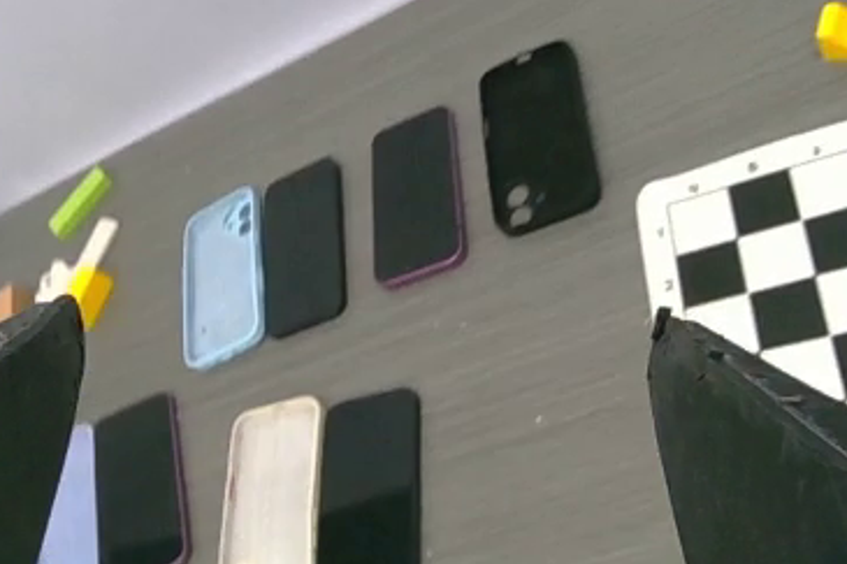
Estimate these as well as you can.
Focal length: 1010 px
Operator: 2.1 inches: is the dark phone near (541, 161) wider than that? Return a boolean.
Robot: True
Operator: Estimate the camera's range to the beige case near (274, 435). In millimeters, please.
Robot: ~706 millimeters
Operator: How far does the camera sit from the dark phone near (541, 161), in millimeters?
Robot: ~691 millimeters
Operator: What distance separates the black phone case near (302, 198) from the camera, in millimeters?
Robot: ~810 millimeters
